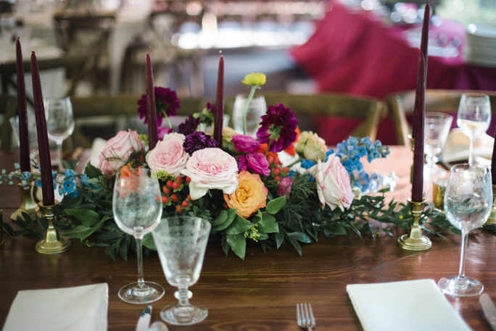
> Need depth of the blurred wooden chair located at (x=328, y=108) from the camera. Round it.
213 centimetres.
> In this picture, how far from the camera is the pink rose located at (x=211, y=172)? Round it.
110 centimetres.
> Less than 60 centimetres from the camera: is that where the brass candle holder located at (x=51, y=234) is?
No.
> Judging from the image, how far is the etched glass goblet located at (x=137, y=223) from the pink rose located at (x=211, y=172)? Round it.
14 centimetres.
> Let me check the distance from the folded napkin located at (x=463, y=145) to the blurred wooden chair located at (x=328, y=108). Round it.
54 centimetres.
